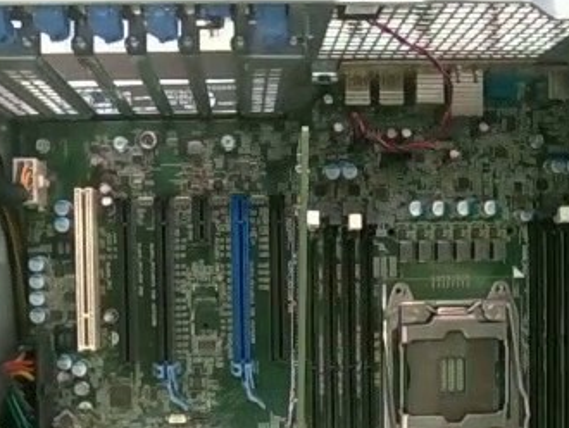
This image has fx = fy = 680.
Operator: For this photo, is the spot at pixel 375,25 or the spot at pixel 483,138 closer to the camera?
Robot: the spot at pixel 375,25
Operator: Can you tell how far the spot at pixel 249,133 is from the camera?
Robot: 37.7 centimetres
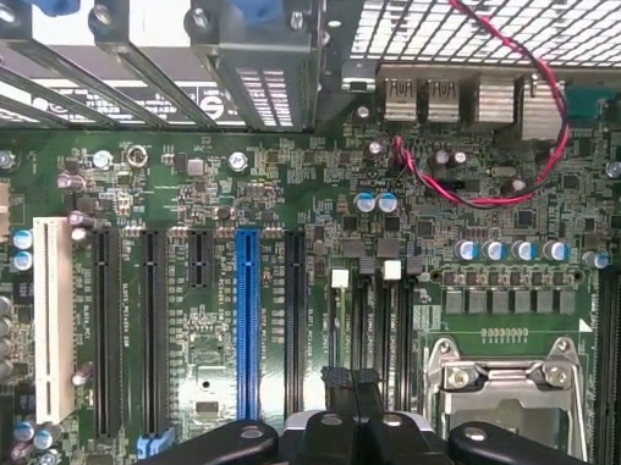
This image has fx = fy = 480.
Operator: For this photo, is the spot at pixel 267,458 or the spot at pixel 203,192 closer to the camera?
Robot: the spot at pixel 267,458
Operator: Can you tell how far the spot at pixel 331,315 is from the camera?
Robot: 21.4 centimetres
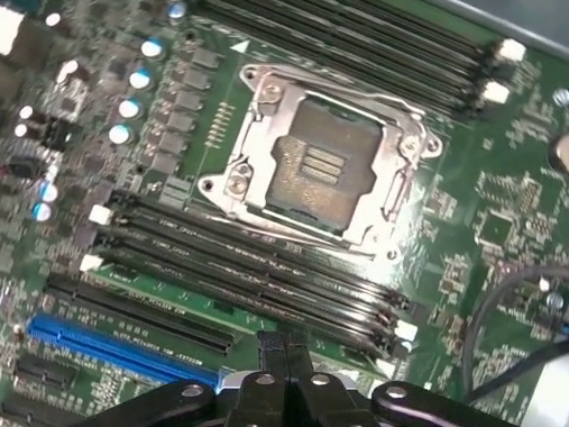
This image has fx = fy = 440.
Operator: Can you tell how far the spot at pixel 514,23 is from the camera?
Robot: 20.9 centimetres
